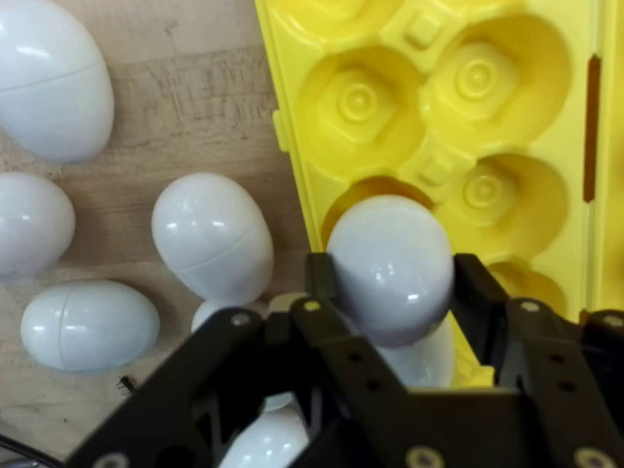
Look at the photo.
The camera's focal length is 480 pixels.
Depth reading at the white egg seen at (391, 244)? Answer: Around 0.154 m
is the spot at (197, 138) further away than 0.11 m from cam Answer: Yes
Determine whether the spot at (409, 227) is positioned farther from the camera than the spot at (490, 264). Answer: No
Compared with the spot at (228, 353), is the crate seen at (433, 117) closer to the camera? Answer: No
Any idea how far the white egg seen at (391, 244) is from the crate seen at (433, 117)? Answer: Around 0.053 m
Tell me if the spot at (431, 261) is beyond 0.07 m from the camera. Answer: Yes
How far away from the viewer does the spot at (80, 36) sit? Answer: Around 0.175 m
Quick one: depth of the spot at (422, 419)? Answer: Around 0.077 m
